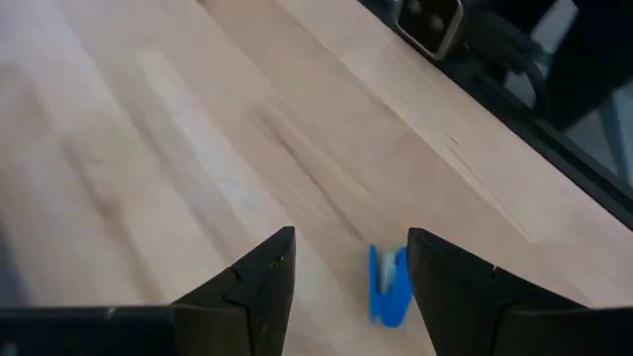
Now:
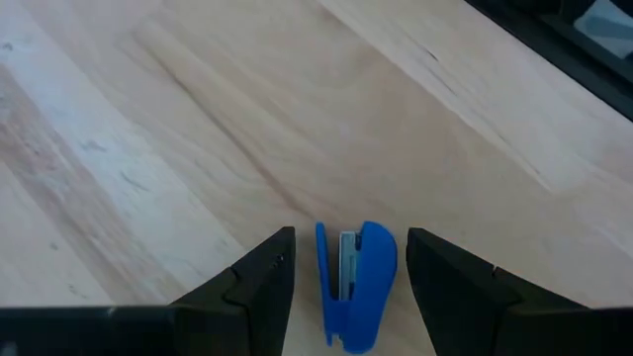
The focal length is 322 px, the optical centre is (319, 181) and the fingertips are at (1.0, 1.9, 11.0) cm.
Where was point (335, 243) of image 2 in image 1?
[379, 259]
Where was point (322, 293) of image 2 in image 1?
[370, 289]
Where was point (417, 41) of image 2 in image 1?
[446, 131]
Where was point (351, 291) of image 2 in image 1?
[390, 289]
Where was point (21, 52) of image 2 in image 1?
[185, 116]
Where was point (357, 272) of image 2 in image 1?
[396, 278]
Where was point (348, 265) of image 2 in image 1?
[389, 273]
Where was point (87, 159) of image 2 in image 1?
[224, 189]
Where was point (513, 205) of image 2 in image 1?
[503, 247]
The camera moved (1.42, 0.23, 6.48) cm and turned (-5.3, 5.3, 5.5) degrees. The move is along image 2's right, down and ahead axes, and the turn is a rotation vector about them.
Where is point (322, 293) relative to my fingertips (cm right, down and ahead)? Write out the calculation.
In image 1: (370, 289)
Lens distortion: small
Without the rotation = (370, 289) rotated by (5.3, -5.3, -5.5) degrees = (347, 252)
Disparity in y = 252 − 293 = -41 px
Pixels from centre = 252 − 181 = 71 px
Depth = (focal length × move down − pixels from centre × move ahead) ÷ disparity = (322 × 0.23 − 71 × 6.48) ÷ (-41) = (74.06 − 460.08) ÷ (-41) = -386.02 ÷ (-41) = 9.4 cm
Right of the camera = (x − centre x) × depth ÷ focal length = (322 − 319) × 9.4 ÷ 322 = 0.1 cm
Down from the camera = (y − centre y) × depth ÷ focal length = (293 − 181) × 9.4 ÷ 322 = 3.3 cm
Offset = (right, down, depth) − fingertips = (0.1, 3.3, 9.4) − (1.0, 1.9, 11.0) = (-0.9, 1.4, -1.6) cm
Between the fingers? yes
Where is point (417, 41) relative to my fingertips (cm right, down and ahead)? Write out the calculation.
In image 1: (446, 131)
Lens distortion: small
Without the rotation = (446, 131) rotated by (5.3, -5.3, -5.5) degrees = (408, 92)
Disparity in y = 92 − 41 = 51 px
Pixels from centre = 92 − 181 = -89 px
Depth = (focal length × move down − pixels from centre × move ahead) ÷ disparity = (322 × 0.23 − (-89) × 6.48) ÷ 51 = (74.06 − (-576.72)) ÷ 51 = 650.78 ÷ 51 = 12.8 cm
Right of the camera = (x − centre x) × depth ÷ focal length = (417 − 319) × 12.8 ÷ 322 = 3.9 cm
Down from the camera = (y − centre y) × depth ÷ focal length = (41 − 181) × 12.8 ÷ 322 = -5.6 cm
Offset = (right, down, depth) − fingertips = (3.9, -5.6, 12.8) − (1.0, 1.9, 11.0) = (2.9, -7.5, 1.8) cm
Between the fingers? no
